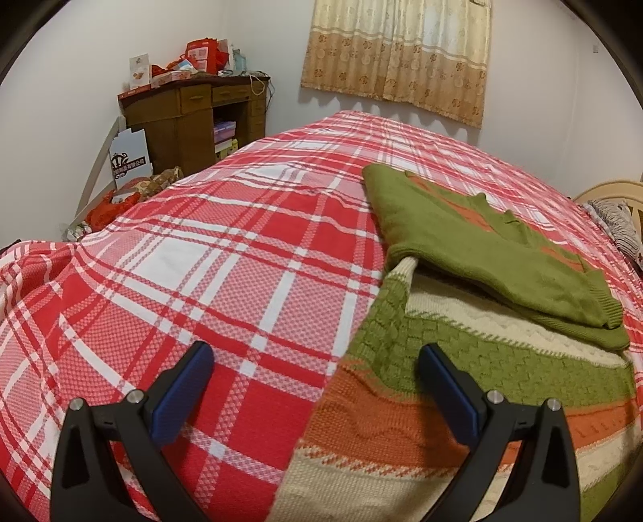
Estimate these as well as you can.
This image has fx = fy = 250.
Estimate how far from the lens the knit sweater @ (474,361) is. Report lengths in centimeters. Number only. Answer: 10.4
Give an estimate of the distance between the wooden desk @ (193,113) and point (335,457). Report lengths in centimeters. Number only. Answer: 150.5
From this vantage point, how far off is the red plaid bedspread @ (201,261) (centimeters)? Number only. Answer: 13.9
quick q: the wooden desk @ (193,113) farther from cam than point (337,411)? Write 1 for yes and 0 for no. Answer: 1
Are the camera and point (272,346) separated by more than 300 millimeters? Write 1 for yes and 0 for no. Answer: 0
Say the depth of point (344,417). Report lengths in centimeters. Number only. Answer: 8.1
